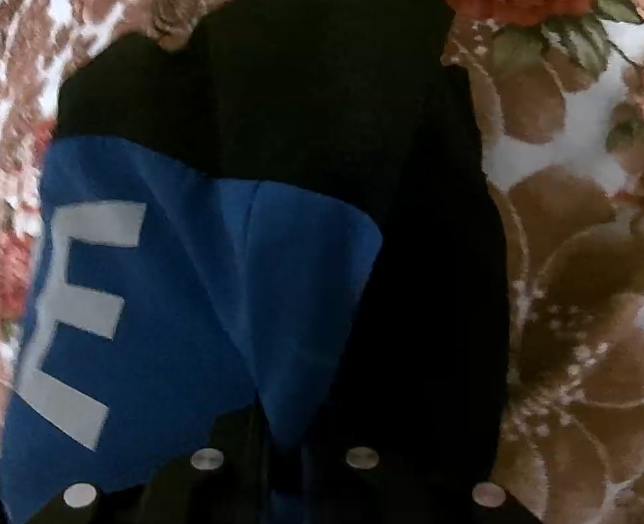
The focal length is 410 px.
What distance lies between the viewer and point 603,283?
17.0 cm

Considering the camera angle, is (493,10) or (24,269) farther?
(24,269)

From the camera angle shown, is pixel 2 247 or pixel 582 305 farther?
pixel 2 247

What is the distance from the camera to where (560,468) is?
16.6cm

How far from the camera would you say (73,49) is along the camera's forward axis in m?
0.418

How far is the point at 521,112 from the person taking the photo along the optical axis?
0.645 feet

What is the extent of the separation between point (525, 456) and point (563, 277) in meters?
0.095

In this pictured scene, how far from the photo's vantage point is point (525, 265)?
0.194 metres

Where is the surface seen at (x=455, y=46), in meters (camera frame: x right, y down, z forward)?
(0.083, -0.132, 0.214)

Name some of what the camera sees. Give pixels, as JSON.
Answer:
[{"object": "garment", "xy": [181, 305]}]

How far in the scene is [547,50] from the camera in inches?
7.36

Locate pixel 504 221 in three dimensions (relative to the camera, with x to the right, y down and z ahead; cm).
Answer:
(9.7, -2.2, 20.1)

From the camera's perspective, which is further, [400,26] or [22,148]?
[22,148]

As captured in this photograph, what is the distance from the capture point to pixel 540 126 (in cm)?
19.2

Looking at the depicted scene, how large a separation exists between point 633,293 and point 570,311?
3.6cm

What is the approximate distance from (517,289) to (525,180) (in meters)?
0.058

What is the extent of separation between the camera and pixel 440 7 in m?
0.146
